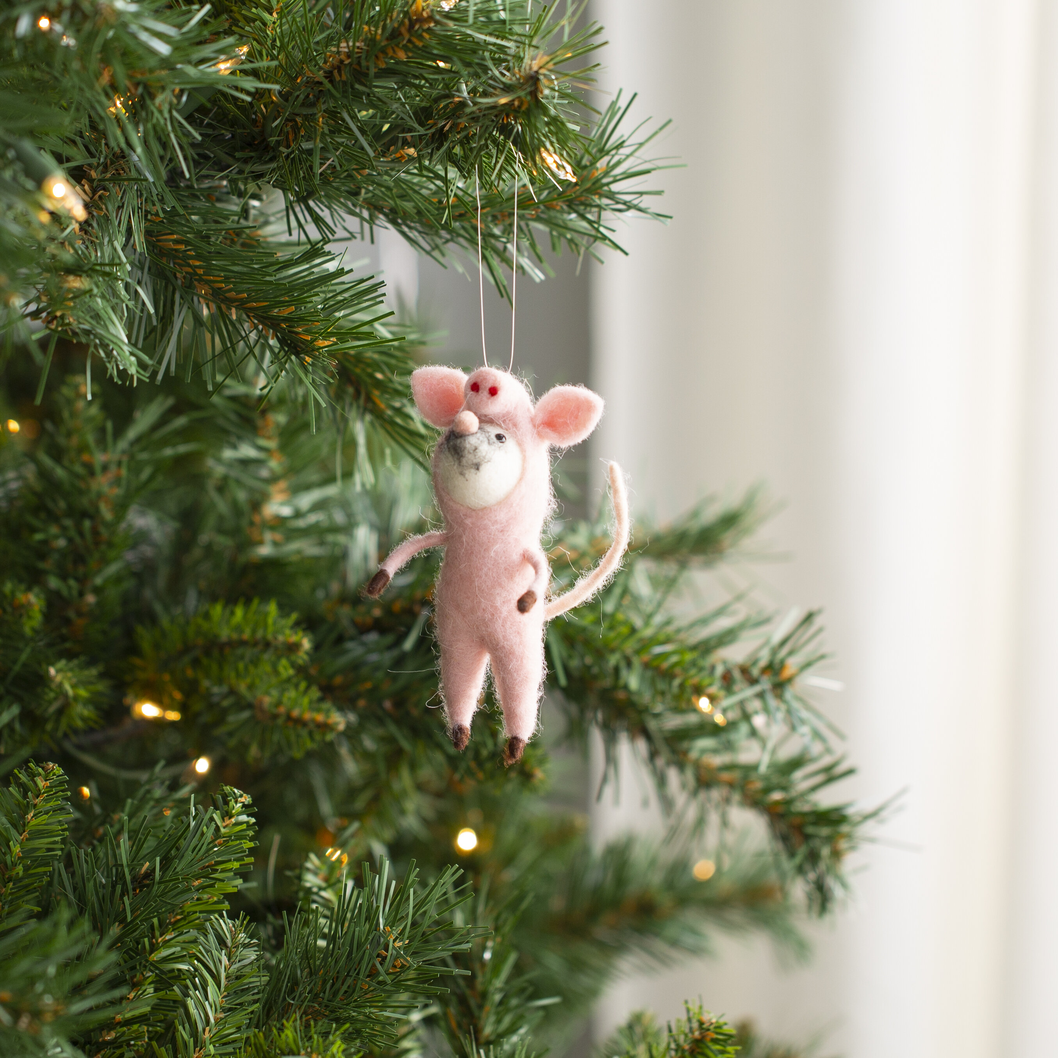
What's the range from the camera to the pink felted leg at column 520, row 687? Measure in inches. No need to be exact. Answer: 14in
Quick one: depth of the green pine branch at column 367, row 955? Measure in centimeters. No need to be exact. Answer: 32cm
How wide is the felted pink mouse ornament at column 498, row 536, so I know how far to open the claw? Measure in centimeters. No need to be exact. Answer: 7cm
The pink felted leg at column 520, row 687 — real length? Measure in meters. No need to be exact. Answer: 0.04m
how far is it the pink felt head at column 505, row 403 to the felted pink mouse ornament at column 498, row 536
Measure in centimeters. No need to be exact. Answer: 4cm
